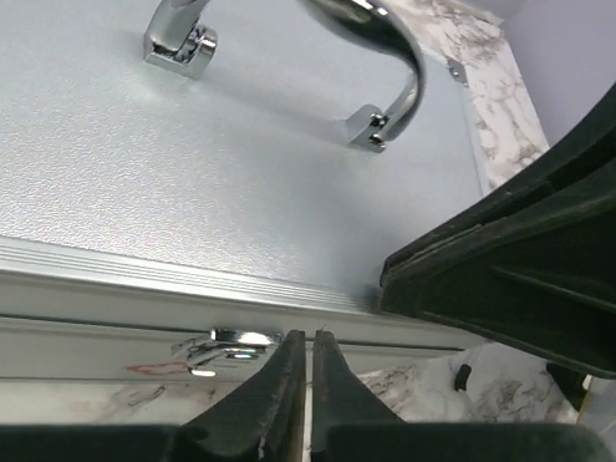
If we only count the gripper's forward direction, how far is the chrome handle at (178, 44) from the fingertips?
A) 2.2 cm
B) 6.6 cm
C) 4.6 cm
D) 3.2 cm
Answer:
B) 6.6 cm
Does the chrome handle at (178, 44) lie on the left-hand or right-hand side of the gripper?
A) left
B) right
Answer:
A) left
